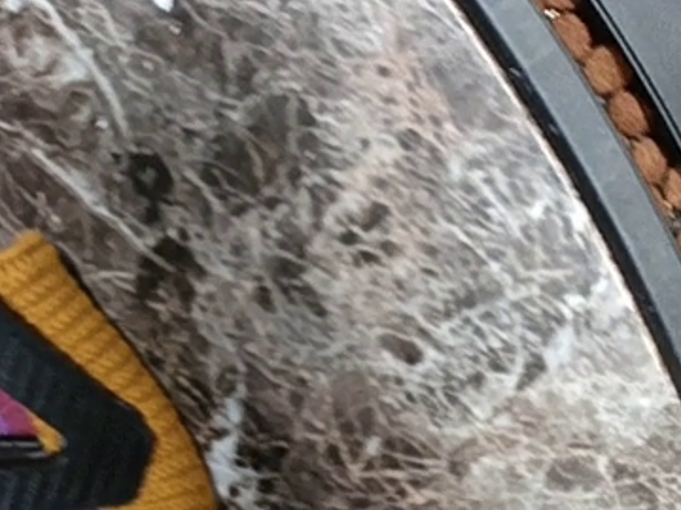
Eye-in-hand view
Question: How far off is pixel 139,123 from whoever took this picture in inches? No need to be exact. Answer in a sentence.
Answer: It's 4 inches away.

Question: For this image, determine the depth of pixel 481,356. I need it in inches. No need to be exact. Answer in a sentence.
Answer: I'd say 4 inches.

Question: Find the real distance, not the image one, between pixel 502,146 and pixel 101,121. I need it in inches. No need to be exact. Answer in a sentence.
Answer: The distance is about 3 inches.

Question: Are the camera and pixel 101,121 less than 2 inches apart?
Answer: No

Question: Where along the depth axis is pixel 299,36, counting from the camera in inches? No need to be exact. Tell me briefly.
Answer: Somewhere near 4 inches.

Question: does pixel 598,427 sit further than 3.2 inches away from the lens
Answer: Yes

